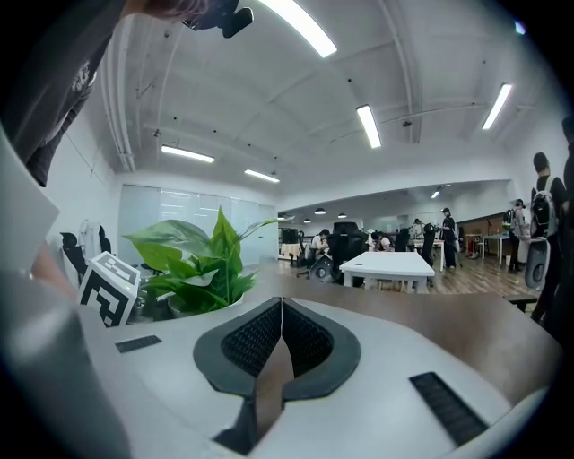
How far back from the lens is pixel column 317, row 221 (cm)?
roughly 610 centimetres
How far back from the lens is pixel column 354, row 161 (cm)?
roughly 361 centimetres
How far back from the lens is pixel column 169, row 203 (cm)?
roughly 299 centimetres
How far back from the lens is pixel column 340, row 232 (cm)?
roughly 167 centimetres
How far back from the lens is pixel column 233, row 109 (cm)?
roughly 223 centimetres
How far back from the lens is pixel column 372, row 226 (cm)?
roughly 523 centimetres
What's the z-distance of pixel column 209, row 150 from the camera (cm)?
roughly 333 centimetres
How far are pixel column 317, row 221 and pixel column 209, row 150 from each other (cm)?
roughly 505 centimetres
